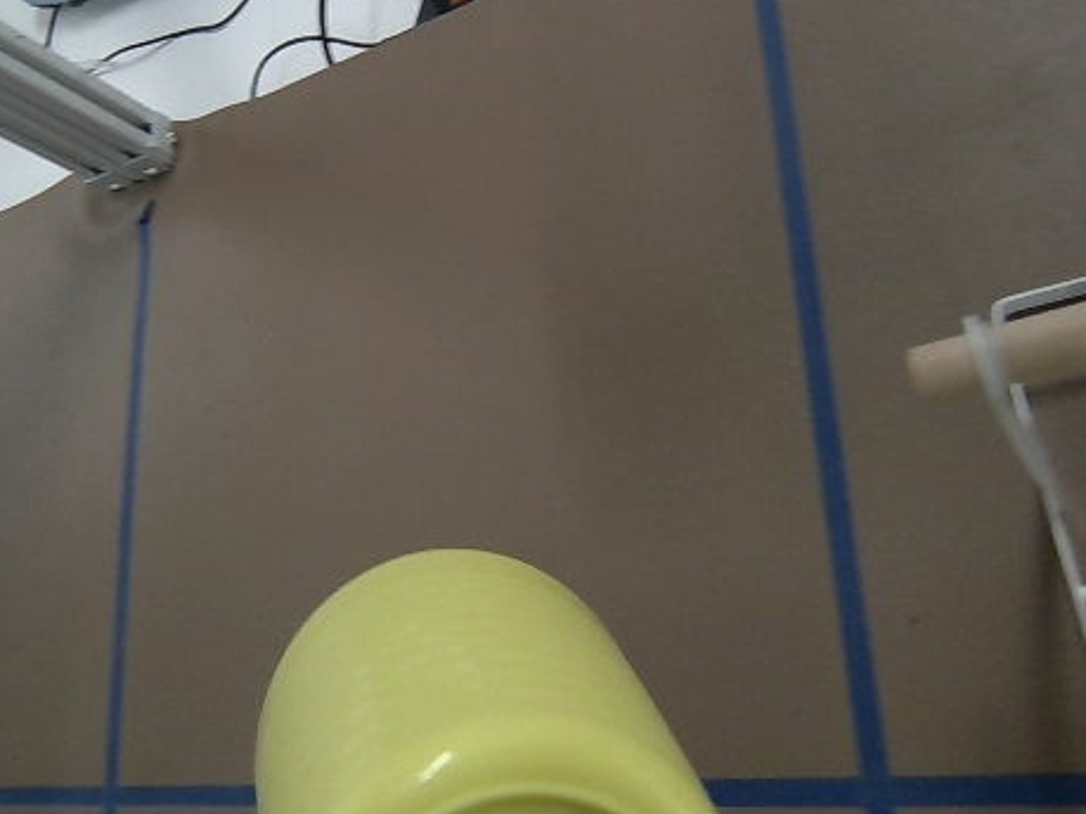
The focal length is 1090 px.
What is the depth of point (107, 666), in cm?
61.7
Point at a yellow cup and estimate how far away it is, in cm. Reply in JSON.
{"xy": [469, 756], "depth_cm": 13.2}
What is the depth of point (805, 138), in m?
0.465
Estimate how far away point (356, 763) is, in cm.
13.7
